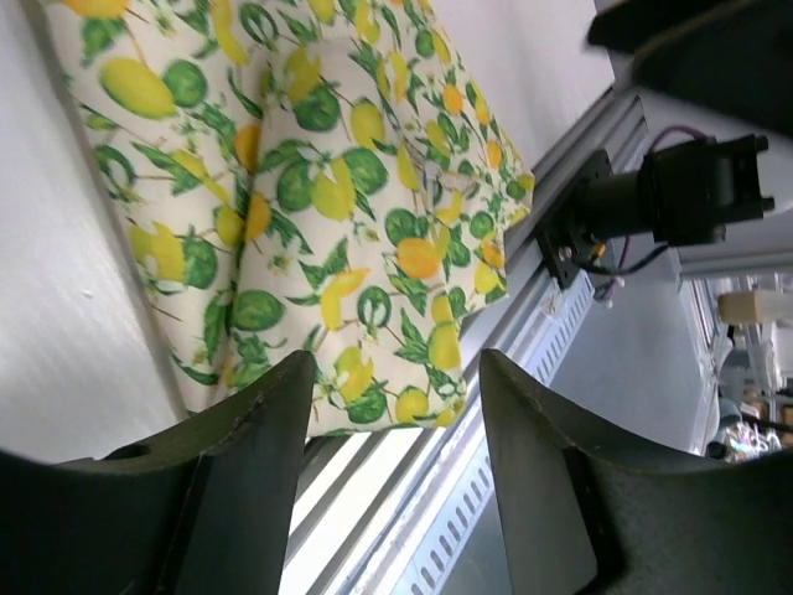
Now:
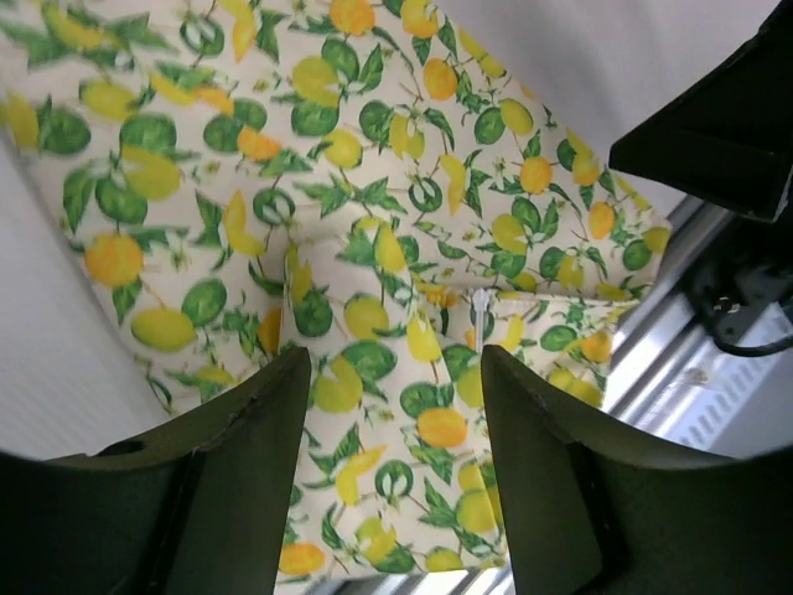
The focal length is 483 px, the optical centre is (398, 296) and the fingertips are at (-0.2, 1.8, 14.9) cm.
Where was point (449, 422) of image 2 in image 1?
[424, 252]
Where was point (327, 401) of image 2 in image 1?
[325, 202]
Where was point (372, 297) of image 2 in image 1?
[374, 107]
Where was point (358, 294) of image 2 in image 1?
[364, 99]
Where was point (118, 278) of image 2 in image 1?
[96, 9]
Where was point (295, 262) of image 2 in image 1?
[301, 58]
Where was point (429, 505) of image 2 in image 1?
[405, 337]
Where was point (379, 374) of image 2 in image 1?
[371, 189]
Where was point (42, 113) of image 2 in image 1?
out of view
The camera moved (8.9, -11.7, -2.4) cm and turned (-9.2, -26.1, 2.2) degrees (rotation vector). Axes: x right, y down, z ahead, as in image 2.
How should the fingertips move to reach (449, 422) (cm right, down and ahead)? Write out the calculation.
In image 1: (424, 252)
Lens distortion: small
Without the rotation = (424, 252) rotated by (9.2, 26.1, -2.2) degrees = (669, 152)
Parallax in y = 152 − 422 = -270 px
Pixels from centre = 152 − 296 = -144 px
Depth = (focal length × move down − pixels from centre × move ahead) / parallax = (483 × (-11.7) − (-144) × (-2.4)) / (-270) = (-5651.1 − 345.6) / (-270) = -5996.7 / (-270) = 22.2 cm
Right of the camera = (x − centre x) × depth / focal length = (449 − 398) × 22.2 / 483 = 2.3 cm
Down from the camera = (y − centre y) × depth / focal length = (422 − 296) × 22.2 / 483 = 5.8 cm
From the fingertips = (right, down, depth) − fingertips = (2.3, 5.8, 22.2) − (-0.2, 1.8, 14.9) = (2.5, 4.0, 7.3) cm
Between the fingers? no
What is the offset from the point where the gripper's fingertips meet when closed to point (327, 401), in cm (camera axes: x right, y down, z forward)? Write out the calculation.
In image 1: (325, 202)
Lens distortion: small
Without the rotation = (325, 202) rotated by (9.2, 26.1, -2.2) degrees = (547, 111)
Parallax in y = 111 − 401 = -290 px
Pixels from centre = 111 − 296 = -185 px
Depth = (focal length × move down − pixels from centre × move ahead) / parallax = (483 × (-11.7) − (-185) × (-2.4)) / (-290) = (-5651.1 − 444) / (-290) = -6095.1 / (-290) = 21.0 cm
Right of the camera = (x − centre x) × depth / focal length = (327 − 398) × 21.0 / 483 = -3.1 cm
Down from the camera = (y − centre y) × depth / focal length = (401 − 296) × 21.0 / 483 = 4.6 cm
From the fingertips = (right, down, depth) − fingertips = (-3.1, 4.6, 21.0) − (-0.2, 1.8, 14.9) = (-2.9, 2.8, 6.1) cm
Between the fingers? no
